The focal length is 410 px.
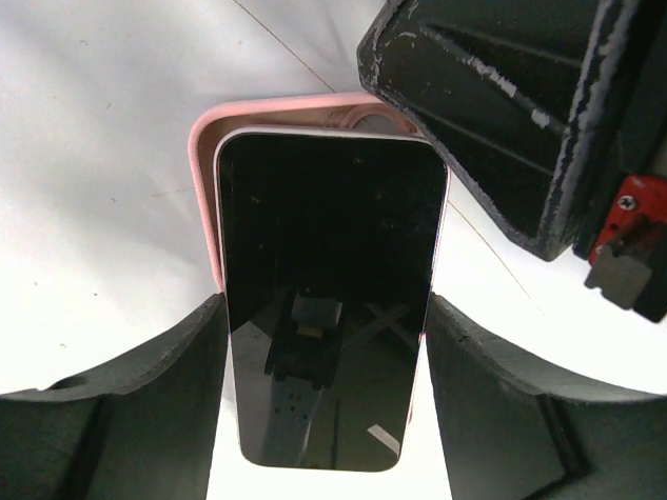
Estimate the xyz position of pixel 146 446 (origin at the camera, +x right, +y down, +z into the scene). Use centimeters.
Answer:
(-3.3, 3.5, 7.1)

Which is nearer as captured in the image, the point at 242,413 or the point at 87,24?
the point at 87,24

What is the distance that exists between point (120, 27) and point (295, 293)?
0.09m

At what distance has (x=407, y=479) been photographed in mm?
222

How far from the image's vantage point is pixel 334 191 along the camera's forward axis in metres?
0.12

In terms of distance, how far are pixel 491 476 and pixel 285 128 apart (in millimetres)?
101

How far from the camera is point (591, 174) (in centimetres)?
5.6

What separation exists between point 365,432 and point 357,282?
66mm

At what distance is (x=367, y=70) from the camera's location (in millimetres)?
106

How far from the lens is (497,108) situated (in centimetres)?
7.3

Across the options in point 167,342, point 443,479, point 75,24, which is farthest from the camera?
point 443,479

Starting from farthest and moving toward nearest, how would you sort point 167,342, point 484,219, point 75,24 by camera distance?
point 484,219 > point 75,24 > point 167,342

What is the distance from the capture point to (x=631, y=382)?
0.635 ft

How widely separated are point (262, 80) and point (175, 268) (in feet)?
0.25

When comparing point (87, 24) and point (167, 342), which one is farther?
point (87, 24)

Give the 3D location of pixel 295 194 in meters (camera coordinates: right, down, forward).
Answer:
(-0.012, -0.017, 0.123)

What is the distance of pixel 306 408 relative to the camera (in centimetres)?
15.6

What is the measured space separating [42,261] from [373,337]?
12.6 centimetres

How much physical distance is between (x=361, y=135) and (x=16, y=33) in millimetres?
103

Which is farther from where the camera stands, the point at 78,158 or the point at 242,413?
the point at 242,413

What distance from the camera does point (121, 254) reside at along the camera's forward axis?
0.15 m

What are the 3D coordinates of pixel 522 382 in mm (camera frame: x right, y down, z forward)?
(33, 23, 71)

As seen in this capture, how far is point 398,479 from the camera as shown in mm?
222
